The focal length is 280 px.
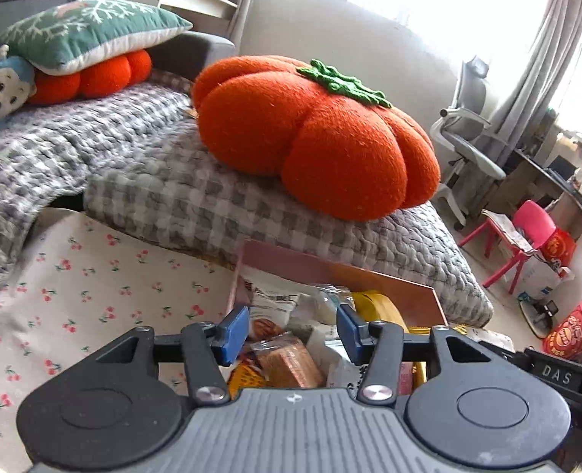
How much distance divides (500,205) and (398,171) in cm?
211.5

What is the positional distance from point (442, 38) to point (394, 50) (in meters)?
0.425

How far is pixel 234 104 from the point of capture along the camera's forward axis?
263mm

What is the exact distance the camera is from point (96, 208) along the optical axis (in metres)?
0.266

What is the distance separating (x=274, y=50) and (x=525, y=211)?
74.04 inches

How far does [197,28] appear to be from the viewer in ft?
4.682

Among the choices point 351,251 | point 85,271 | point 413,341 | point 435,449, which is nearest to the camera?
point 435,449

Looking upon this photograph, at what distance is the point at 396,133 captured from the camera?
1.004 feet

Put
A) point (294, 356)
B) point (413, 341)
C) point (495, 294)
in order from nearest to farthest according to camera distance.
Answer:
point (413, 341)
point (294, 356)
point (495, 294)

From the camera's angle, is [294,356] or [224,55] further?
[224,55]

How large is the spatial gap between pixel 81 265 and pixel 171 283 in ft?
0.331

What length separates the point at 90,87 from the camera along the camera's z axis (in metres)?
0.360

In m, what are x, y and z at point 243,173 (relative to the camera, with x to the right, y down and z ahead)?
(-0.054, -0.072, 0.316)

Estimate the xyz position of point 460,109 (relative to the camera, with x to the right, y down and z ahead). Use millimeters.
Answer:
(980, -747, 1316)

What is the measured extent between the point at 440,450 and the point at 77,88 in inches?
23.44

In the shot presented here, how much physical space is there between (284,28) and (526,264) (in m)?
2.087

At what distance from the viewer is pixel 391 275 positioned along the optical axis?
334 millimetres

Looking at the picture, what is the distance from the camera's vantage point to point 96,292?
0.220 meters

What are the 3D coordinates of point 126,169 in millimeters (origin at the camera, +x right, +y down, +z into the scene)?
(-186, -77, 275)

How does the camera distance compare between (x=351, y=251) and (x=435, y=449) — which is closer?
(x=435, y=449)

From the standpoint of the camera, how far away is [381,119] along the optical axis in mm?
306

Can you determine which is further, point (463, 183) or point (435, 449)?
point (463, 183)

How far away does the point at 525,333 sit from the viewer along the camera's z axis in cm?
101.7
